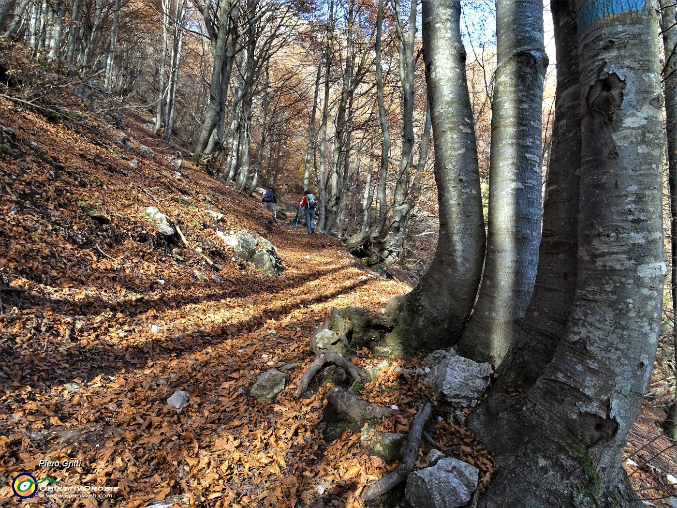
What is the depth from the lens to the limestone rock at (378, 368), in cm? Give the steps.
Opposite edges: (368, 377), (390, 366)
Actual size parallel to the image plane ≈ 24.3 cm
Size in the image = √((390 - 368)² + (377 - 366)²) = 25 px
Focal length ≈ 320 px
Depth = focal length · actual size / size in the image = 320 · 24.3 / 25 = 311.0 cm
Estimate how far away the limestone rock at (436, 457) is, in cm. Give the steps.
Opposite edges: (428, 465), (444, 453)
Actual size parallel to the image plane ≈ 12.1 cm
Size in the image = √((444 - 428)² + (465 - 453)²) = 20 px
Depth = focal length · actual size / size in the image = 320 · 12.1 / 20 = 193.6 cm
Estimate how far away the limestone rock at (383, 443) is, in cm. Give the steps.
Opposite edges: (360, 439), (405, 446)
Actual size parallel to the image plane ≈ 31.0 cm
Size in the image = √((405 - 360)² + (446 - 439)²) = 46 px
Depth = focal length · actual size / size in the image = 320 · 31.0 / 46 = 215.7 cm
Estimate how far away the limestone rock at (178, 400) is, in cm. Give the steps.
Opposite edges: (167, 399), (188, 399)
Actual size parallel to the image plane ≈ 19.4 cm
Size in the image = 188 - 167 = 21 px
Depth = focal length · actual size / size in the image = 320 · 19.4 / 21 = 295.6 cm
